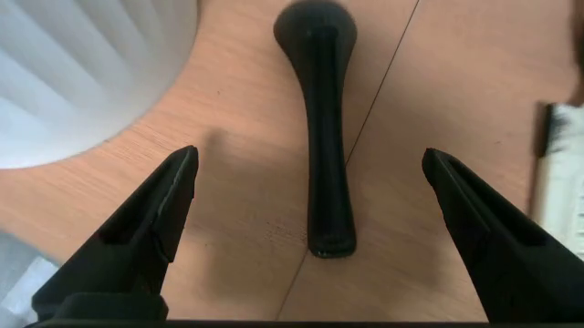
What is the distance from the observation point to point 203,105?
0.555 feet

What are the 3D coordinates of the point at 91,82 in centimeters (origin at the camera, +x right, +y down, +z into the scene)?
(-9.0, -3.7, 13.6)

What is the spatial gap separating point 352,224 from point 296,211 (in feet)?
0.09

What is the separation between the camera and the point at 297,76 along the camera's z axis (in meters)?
0.16

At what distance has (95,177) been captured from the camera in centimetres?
15.5

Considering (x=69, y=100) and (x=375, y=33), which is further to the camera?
(x=375, y=33)

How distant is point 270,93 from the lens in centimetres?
16.8

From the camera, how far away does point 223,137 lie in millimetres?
163

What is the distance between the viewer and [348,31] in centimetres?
16.8

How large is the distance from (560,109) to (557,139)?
0.02 meters

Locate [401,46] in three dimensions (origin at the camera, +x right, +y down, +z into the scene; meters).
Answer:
(0.068, -0.072, 0.183)

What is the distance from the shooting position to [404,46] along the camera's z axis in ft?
0.60

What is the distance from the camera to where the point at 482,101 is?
0.17m

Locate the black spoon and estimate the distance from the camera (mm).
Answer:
[319,128], 152 mm

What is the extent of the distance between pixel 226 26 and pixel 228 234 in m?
0.12

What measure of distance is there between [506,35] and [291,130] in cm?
14.9
